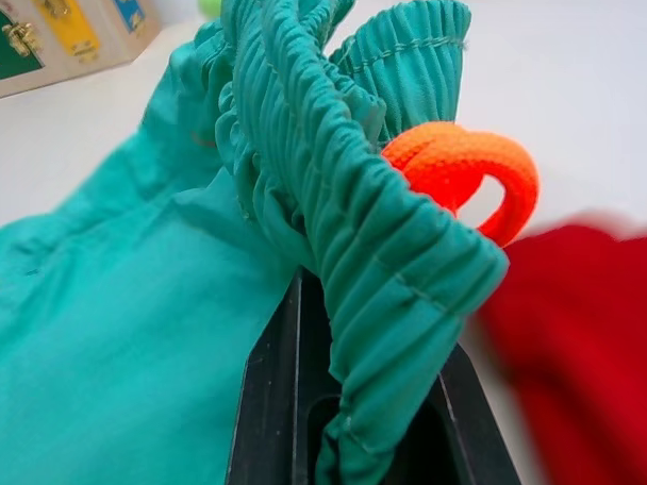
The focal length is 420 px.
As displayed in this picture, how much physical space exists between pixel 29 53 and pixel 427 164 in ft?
1.985

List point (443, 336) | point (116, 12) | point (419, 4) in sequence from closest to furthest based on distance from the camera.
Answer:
point (443, 336)
point (419, 4)
point (116, 12)

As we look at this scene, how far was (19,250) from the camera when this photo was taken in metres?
0.181

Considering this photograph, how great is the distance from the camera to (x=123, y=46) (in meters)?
0.486

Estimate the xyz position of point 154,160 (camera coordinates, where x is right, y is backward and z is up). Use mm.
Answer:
(-69, -168, 33)

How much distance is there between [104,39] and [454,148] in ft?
1.797

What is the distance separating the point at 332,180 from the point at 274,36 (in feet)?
0.099

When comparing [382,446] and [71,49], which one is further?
[71,49]

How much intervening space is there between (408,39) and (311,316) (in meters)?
0.056

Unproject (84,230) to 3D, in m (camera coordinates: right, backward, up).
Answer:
(-0.104, -0.178, 0.005)

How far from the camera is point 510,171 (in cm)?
7.1

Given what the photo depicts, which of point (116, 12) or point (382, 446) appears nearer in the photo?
point (382, 446)

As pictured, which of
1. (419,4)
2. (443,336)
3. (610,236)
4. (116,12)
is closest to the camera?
(443,336)

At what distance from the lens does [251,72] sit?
7.5cm

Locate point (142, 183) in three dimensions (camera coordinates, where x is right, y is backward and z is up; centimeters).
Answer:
(-7.5, -17.2, 2.5)

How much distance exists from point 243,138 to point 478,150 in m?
0.045

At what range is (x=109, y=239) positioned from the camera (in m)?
0.168

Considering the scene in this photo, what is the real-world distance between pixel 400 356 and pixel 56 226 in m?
0.182

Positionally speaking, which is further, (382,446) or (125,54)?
(125,54)

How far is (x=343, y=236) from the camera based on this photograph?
0.059m

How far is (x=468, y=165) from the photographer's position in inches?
2.64

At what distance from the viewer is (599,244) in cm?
13.3

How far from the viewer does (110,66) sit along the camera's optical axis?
50.4 centimetres
